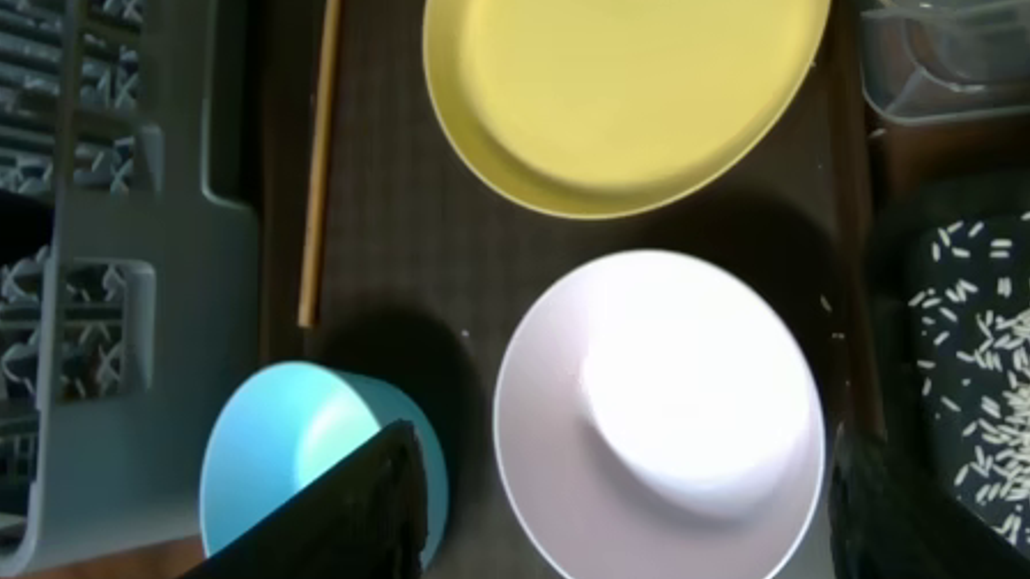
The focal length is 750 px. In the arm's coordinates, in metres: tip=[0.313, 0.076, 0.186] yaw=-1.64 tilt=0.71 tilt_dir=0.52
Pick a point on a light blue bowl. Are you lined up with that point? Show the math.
Light blue bowl: at (306, 412)
Spot straight below the gripper: (855, 385)
Offset right in the picture ≈ -0.250 m
Offset up in the picture ≈ -0.022 m
Picture right, in the arm's axes = (cos(yaw), sin(yaw)) = (cos(-1.64), sin(-1.64)) = (-0.069, -0.998)
Picture up, in the arm's axes = (-sin(yaw), cos(yaw)) = (0.998, -0.069)
Move = offset right × picture right + offset up × picture up = -0.250 × (-0.069, -0.998) + (-0.022) × (0.998, -0.069) = (-0.005, 0.251) m
New position = tip + move = (0.313, 0.076) + (-0.005, 0.251) = (0.308, 0.327) m
Distance to move = √((-0.005)² + 0.251²) = 0.251 m
Lined up (within 0.02 m)? 0.251 ≥ 0.02, so no
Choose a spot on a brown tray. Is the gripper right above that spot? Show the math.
Brown tray: at (444, 256)
Spot straight below the gripper: (855, 385)
Offset right in the picture ≈ -0.184 m
Offset up in the picture ≈ 0.051 m
Picture right, in the arm's axes = (cos(yaw), sin(yaw)) = (cos(-1.64), sin(-1.64)) = (-0.069, -0.998)
Picture up, in the arm's axes = (-sin(yaw), cos(yaw)) = (0.998, -0.069)
Move = offset right × picture right + offset up × picture up = -0.184 × (-0.069, -0.998) + 0.051 × (0.998, -0.069) = (0.064, 0.180) m
New position = tip + move = (0.313, 0.076) + (0.064, 0.180) = (0.377, 0.256) m
Distance to move = √(0.064² + 0.180²) = 0.191 m
Lined up (within 0.02 m)? 0.191 ≥ 0.02, so no
